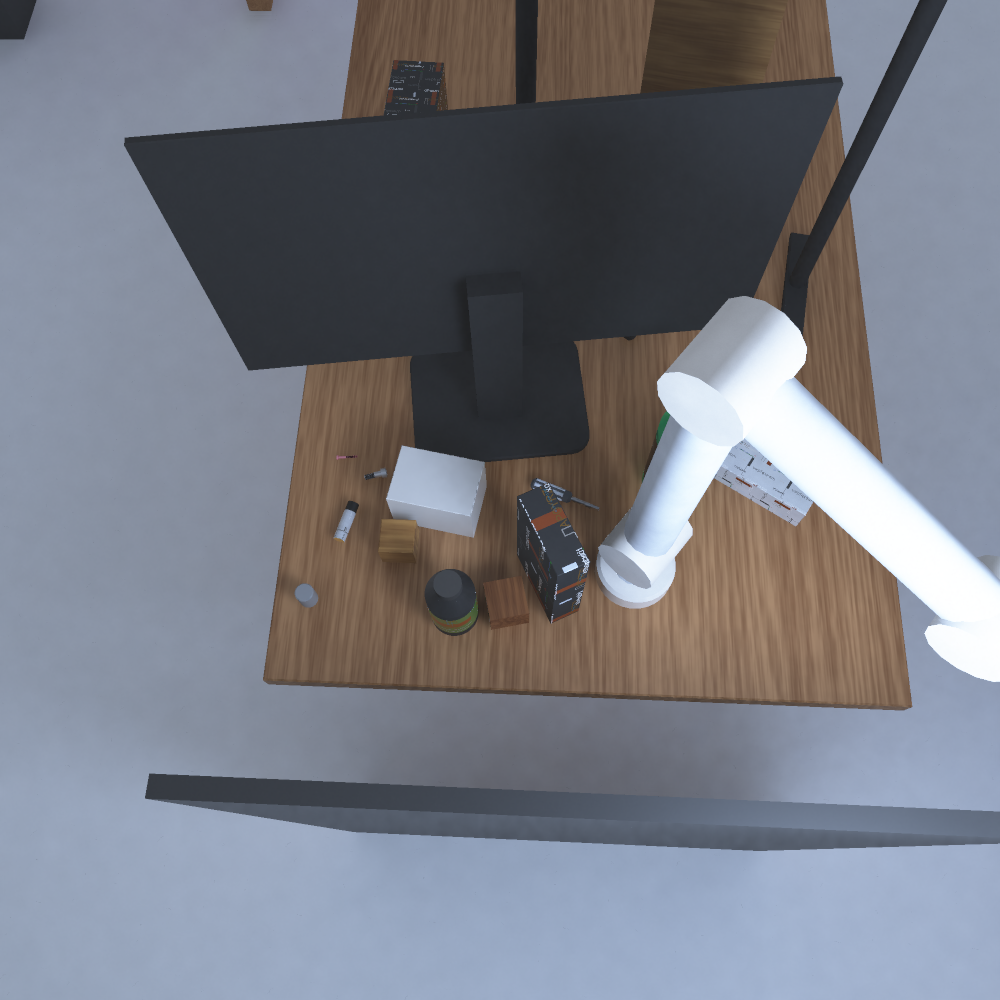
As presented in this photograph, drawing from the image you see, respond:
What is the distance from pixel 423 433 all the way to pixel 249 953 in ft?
3.566

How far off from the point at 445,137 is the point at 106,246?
177.4cm

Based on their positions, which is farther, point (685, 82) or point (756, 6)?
point (685, 82)

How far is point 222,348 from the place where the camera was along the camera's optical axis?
6.877 ft

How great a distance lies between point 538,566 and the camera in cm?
96.2

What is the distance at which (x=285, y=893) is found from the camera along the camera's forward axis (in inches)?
65.50

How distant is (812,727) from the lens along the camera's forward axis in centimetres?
175.6

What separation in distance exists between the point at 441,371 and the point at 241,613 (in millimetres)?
922

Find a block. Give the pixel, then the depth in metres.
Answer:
(398, 541), 1.050 metres

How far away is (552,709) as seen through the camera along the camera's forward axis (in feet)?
5.833

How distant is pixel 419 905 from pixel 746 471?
1062 mm

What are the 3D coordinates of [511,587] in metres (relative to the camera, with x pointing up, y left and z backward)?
(-0.099, -0.013, -1.024)

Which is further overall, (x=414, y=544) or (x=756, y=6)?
(x=414, y=544)

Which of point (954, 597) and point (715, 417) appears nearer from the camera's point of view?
point (715, 417)

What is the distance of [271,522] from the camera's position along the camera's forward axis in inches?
76.15

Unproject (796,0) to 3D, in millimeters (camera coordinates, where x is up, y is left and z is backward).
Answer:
(781, -464, -1412)

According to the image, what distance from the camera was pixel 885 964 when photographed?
1603mm

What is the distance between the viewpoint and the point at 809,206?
126.6 cm

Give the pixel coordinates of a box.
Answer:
(437, 490)
